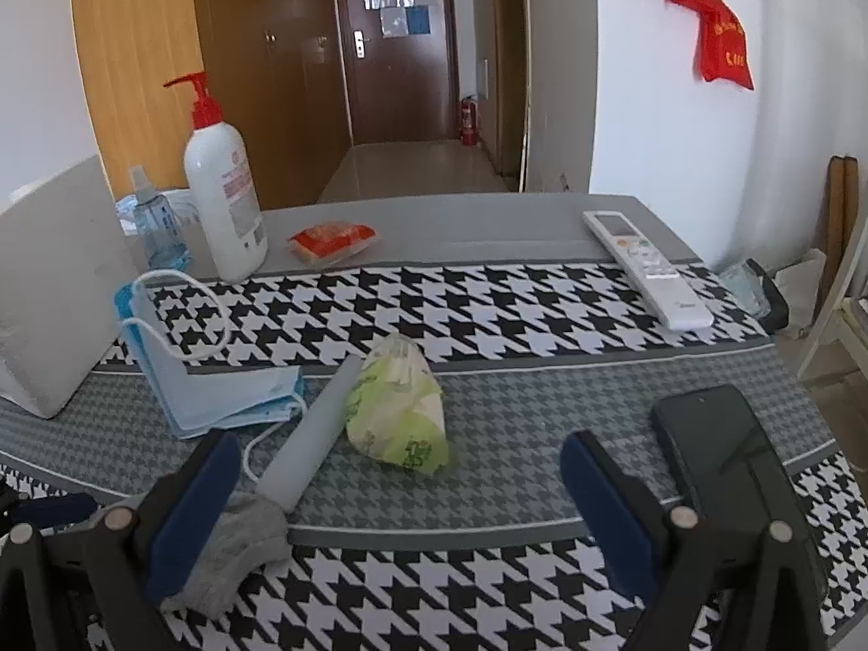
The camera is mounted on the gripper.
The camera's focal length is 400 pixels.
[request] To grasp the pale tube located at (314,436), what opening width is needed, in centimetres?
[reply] Probably around 2.2 centimetres.
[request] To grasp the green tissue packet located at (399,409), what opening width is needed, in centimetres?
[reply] Probably around 5.0 centimetres.
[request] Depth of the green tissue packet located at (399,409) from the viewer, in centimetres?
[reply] It's about 19.0 centimetres away.
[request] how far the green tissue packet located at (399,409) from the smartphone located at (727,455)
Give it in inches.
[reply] 7.4 inches or so.
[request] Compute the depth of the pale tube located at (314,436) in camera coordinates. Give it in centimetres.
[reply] About 20.6 centimetres from the camera.
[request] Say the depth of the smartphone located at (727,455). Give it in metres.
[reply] Roughly 0.158 metres.
